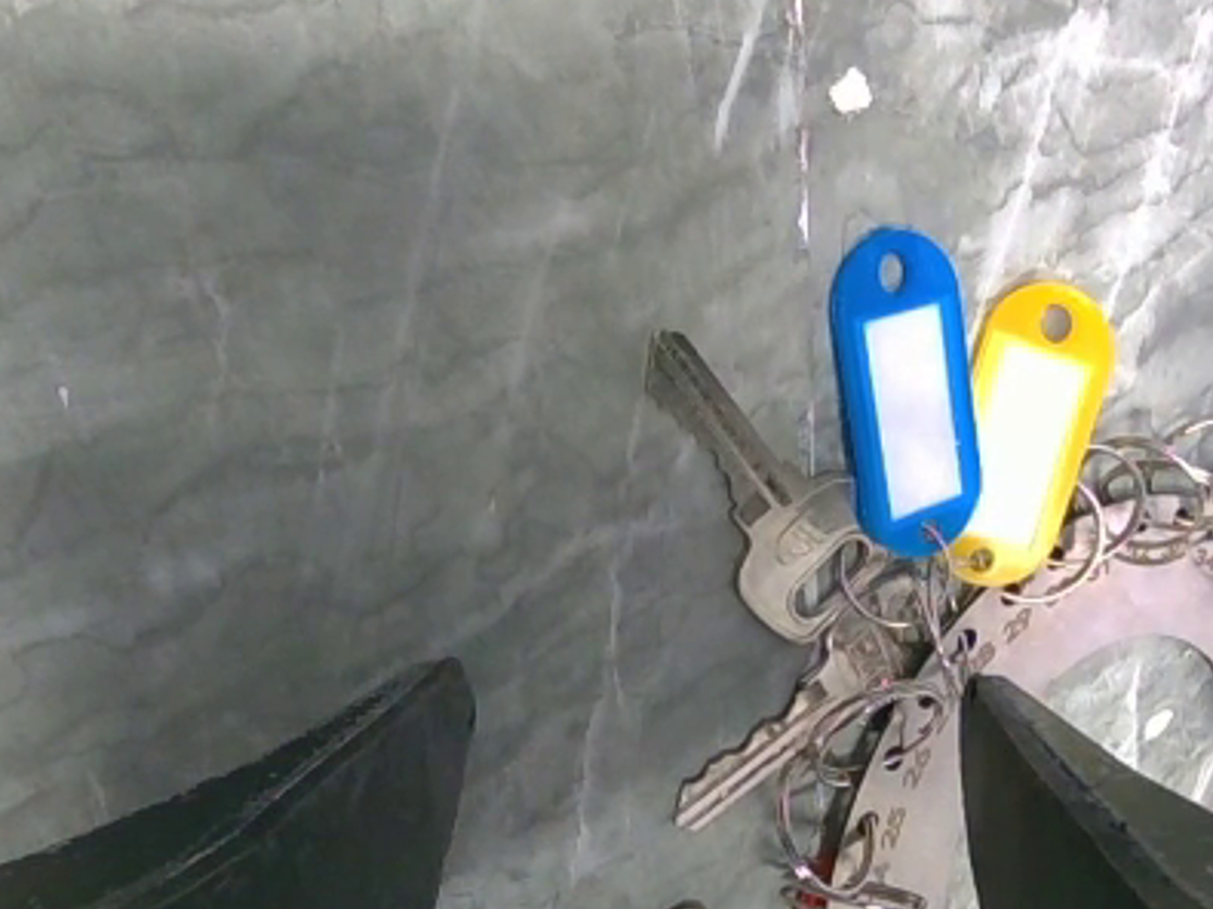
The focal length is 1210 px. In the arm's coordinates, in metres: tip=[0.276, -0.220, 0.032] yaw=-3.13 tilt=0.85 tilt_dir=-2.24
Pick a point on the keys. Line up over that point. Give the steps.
Keys: pixel (766, 578)
Going straight down, the gripper lands at: (623, 647)
Gap right in the image ≈ 0.023 m
Gap up in the image ≈ 0.007 m
Image right, in the arm's axes = (cos(yaw), sin(yaw)) = (cos(-3.13), sin(-3.13)) = (-1.000, -0.012)
Image up, in the arm's axes = (-sin(yaw), cos(yaw)) = (0.012, -1.000)
Move = gap right × image right + gap up × image up = 0.023 × (-1.000, -0.012) + 0.007 × (0.012, -1.000) = (-0.023, -0.007) m
New position = tip + move = (0.276, -0.220) + (-0.023, -0.007) = (0.253, -0.227) m
Distance to move = √((-0.023)² + (-0.007)²) = 0.024 m
Lined up to begin with (within 0.02 m)? 0.024 ≥ 0.02, so no
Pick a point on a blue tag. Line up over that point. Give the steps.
Blue tag: pixel (904, 394)
Going straight down, the gripper lands at: (623, 647)
Gap right in the image ≈ 0.043 m
Gap up in the image ≈ 0.032 m
Image right, in the arm's axes = (cos(yaw), sin(yaw)) = (cos(-3.13), sin(-3.13)) = (-1.000, -0.012)
Image up, in the arm's axes = (-sin(yaw), cos(yaw)) = (0.012, -1.000)
Move = gap right × image right + gap up × image up = 0.043 × (-1.000, -0.012) + 0.032 × (0.012, -1.000) = (-0.043, -0.033) m
New position = tip + move = (0.276, -0.220) + (-0.043, -0.033) = (0.233, -0.253) m
Distance to move = √((-0.043)² + (-0.033)²) = 0.054 m
Lined up to begin with (within 0.02 m)? 0.054 ≥ 0.02, so no
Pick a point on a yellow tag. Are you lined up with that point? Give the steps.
Yellow tag: pixel (1033, 431)
Going straight down, the gripper lands at: (623, 647)
Gap right in the image ≈ 0.068 m
Gap up in the image ≈ 0.025 m
Image right, in the arm's axes = (cos(yaw), sin(yaw)) = (cos(-3.13), sin(-3.13)) = (-1.000, -0.012)
Image up, in the arm's axes = (-sin(yaw), cos(yaw)) = (0.012, -1.000)
Move = gap right × image right + gap up × image up = 0.068 × (-1.000, -0.012) + 0.025 × (0.012, -1.000) = (-0.068, -0.026) m
New position = tip + move = (0.276, -0.220) + (-0.068, -0.026) = (0.208, -0.246) m
Distance to move = √((-0.068)² + (-0.026)²) = 0.073 m
Lined up (within 0.02 m)? 0.073 ≥ 0.02, so no
